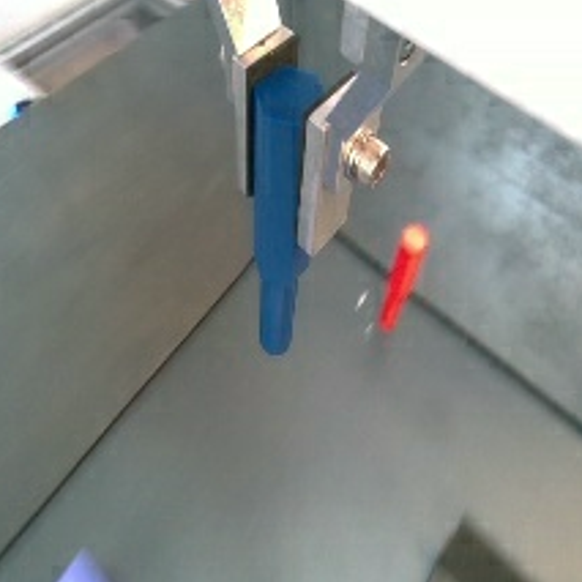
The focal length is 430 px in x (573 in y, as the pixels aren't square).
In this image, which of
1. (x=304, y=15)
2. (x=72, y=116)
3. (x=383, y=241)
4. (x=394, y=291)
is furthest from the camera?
(x=304, y=15)

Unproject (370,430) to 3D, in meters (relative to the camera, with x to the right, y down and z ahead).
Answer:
(0.074, 0.098, 0.409)

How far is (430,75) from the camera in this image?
22.60 inches

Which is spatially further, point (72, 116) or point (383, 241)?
point (383, 241)

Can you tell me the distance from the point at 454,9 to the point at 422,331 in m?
0.41

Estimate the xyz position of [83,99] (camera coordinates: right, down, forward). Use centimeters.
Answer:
(-18.1, -12.5, 35.9)

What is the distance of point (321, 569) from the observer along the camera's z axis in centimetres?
35.0

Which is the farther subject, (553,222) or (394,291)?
(553,222)

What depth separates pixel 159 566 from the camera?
1.118 ft

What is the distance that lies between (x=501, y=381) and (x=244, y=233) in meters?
0.29

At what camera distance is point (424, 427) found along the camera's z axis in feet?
1.36

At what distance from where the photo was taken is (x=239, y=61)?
4.88 inches

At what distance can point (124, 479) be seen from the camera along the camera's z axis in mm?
369

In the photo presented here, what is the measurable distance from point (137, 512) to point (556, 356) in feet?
1.32

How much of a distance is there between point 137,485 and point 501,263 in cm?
39.5

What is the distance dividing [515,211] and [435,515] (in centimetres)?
26.4

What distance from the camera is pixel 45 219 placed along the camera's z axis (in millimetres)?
343

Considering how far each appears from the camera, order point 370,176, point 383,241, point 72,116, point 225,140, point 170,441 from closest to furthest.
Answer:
point 370,176
point 72,116
point 170,441
point 225,140
point 383,241

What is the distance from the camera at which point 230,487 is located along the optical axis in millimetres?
374

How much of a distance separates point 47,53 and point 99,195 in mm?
469

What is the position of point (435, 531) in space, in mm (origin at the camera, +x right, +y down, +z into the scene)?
(122, 153, 372)

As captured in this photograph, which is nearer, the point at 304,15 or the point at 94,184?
the point at 94,184

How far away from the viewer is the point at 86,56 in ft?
2.29
